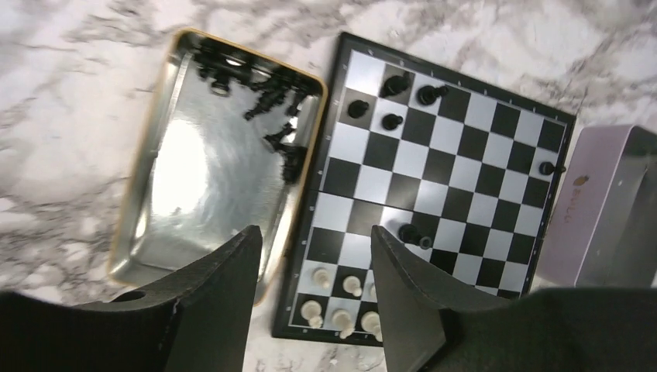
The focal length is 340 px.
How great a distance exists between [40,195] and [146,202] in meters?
0.08

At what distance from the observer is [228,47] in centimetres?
24.6

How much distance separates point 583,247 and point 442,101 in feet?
0.72

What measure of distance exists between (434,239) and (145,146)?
0.904ft

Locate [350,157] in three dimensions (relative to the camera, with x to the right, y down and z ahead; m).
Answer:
(0.017, -0.029, 0.307)

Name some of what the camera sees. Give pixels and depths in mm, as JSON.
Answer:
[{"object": "gold tin", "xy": [208, 178], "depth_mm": 291}]

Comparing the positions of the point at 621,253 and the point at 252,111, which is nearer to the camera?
the point at 252,111

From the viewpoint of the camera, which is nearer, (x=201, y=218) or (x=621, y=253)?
(x=201, y=218)

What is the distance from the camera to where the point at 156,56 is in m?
0.27

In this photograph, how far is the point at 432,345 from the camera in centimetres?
6.3

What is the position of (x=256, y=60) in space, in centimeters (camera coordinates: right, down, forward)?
(-6.0, -10.2, 26.4)

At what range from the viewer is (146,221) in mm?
282

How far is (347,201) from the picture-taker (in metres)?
0.31

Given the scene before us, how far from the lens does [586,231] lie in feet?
1.16

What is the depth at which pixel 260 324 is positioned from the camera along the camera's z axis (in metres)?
0.32

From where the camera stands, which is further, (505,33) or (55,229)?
(505,33)

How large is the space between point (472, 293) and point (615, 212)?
47.3 centimetres

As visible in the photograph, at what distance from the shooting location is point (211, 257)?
0.340 ft
